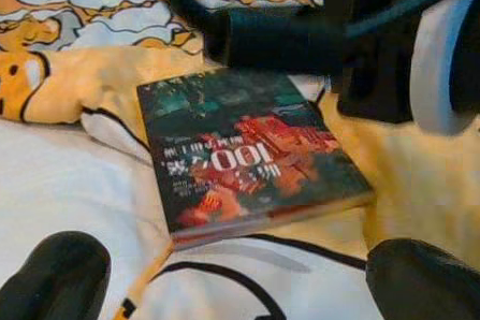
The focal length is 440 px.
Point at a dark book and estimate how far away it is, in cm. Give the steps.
Pixel: (252, 153)
Opposite edges: (154, 167), (326, 127)
Size in pixels = √((326 - 154)² + (167 - 127)²) = 177 px
True size ≈ 13.9 cm
Distance = focal length · true size / size in pixels = 440 · 13.9 / 177 = 34.6 cm
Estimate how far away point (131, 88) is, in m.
0.40
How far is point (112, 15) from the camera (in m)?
0.62
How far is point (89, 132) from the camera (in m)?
0.39
